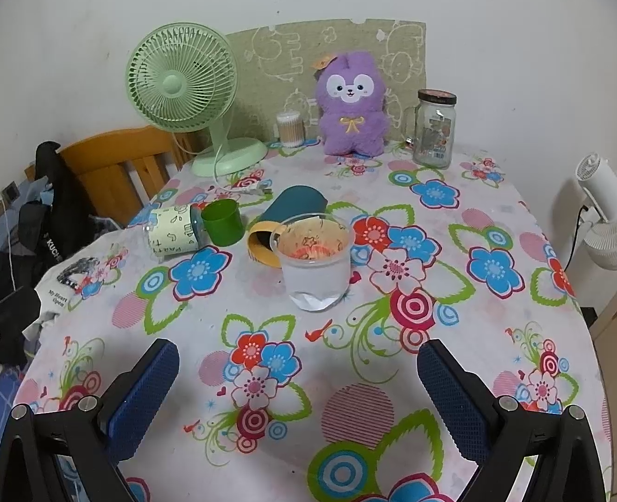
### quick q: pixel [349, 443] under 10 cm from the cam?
no

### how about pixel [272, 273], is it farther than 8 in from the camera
yes

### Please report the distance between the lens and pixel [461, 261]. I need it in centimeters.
30.7 cm

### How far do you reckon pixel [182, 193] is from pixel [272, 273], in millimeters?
306 mm

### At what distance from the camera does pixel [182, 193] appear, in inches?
20.0 in

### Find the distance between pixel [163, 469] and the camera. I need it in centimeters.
16.4 cm

